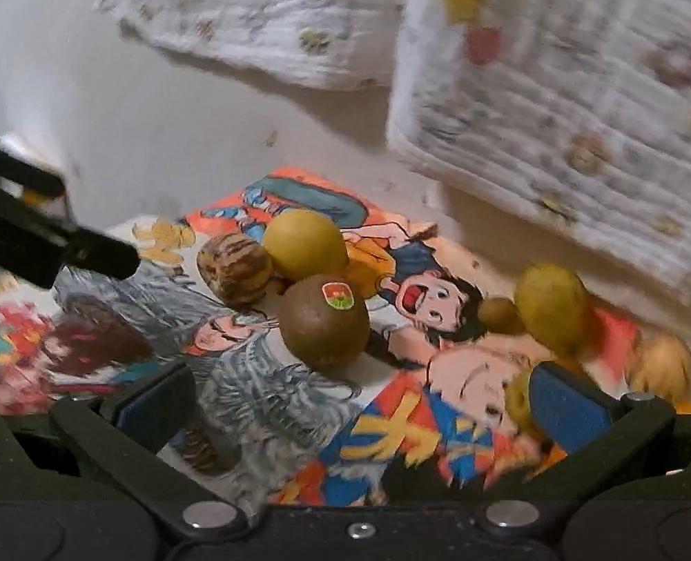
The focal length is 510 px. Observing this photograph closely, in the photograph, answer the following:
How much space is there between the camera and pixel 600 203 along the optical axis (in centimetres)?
32.8

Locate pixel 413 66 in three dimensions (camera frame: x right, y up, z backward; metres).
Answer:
(0.044, 0.141, -0.319)

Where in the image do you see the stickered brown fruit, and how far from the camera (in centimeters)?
(324, 322), 30.7 centimeters

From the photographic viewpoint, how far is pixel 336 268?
37.4 centimetres

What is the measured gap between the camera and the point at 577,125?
0.311 meters

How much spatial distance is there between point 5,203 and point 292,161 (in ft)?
1.266

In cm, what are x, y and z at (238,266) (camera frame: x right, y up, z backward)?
(-7.1, 0.9, -33.9)

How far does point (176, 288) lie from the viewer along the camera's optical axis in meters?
0.356

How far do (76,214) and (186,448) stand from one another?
0.906 m

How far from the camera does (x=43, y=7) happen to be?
2.568 ft

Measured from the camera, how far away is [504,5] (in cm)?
28.2

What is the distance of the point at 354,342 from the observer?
12.26 inches

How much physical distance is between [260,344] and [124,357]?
8.9 cm

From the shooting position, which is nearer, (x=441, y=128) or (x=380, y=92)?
(x=441, y=128)

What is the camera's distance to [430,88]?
0.319 meters

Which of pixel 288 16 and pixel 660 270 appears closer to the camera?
pixel 660 270

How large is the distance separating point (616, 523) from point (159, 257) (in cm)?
37.1

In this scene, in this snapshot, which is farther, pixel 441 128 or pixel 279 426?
pixel 441 128
